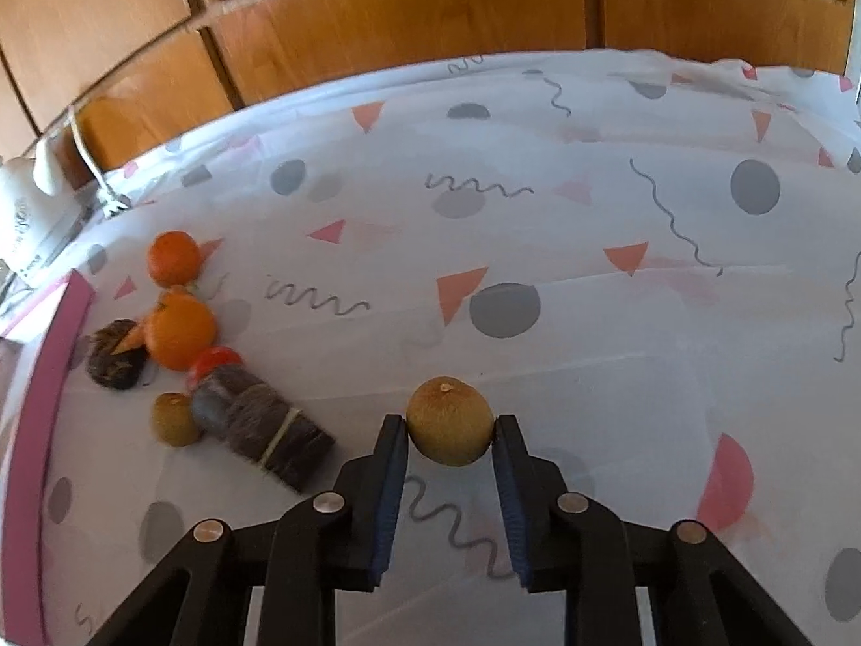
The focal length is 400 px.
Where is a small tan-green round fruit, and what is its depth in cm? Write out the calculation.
Pixel: (450, 429)
Opposite edges: (430, 460), (468, 384)
Apparent span = sqrt((468 - 430)^2 + (460 - 384)^2) = 85 px
Actual span ≈ 2.6 cm
Distance from the camera = focal length * actual span / apparent span = 400 * 2.6 / 85 = 12.2 cm
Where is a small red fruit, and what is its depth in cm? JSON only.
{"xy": [214, 363], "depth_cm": 15.5}
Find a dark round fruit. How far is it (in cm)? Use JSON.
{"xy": [114, 364], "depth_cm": 16.9}
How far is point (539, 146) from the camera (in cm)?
22.7
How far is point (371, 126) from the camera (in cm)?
26.1
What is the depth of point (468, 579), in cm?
10.9
